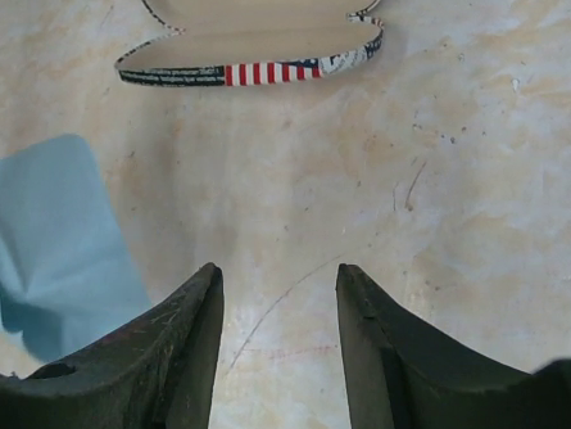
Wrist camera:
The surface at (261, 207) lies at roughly 30.3cm from the camera.
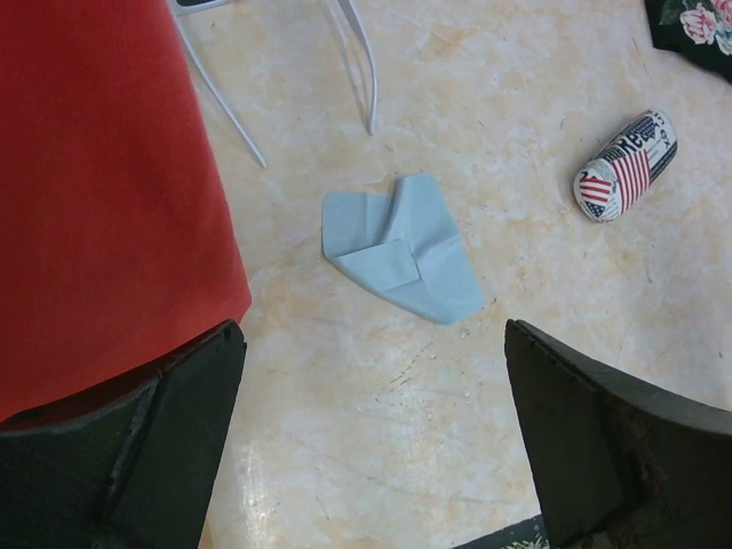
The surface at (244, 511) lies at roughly 31.0cm from the camera.
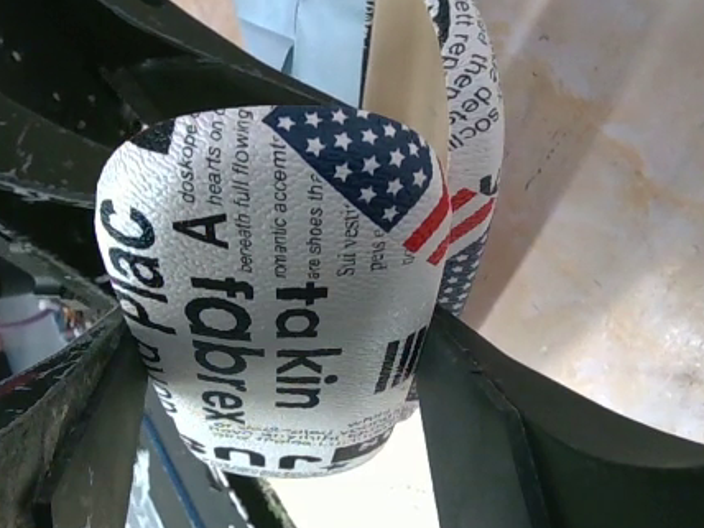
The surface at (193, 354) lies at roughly 11.8cm from the camera.
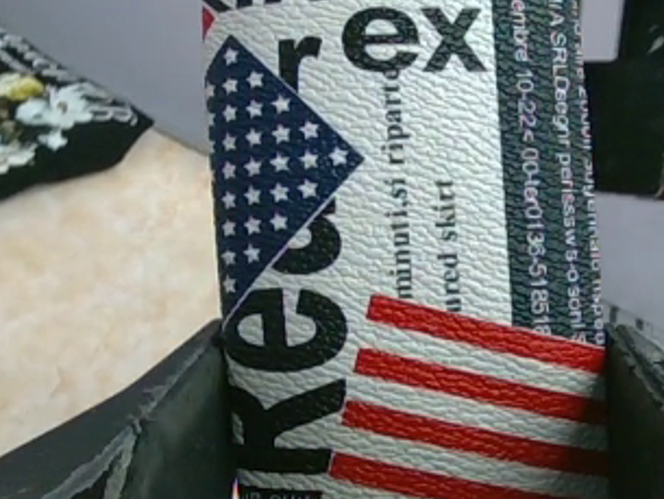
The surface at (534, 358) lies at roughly 12.6cm from the camera.
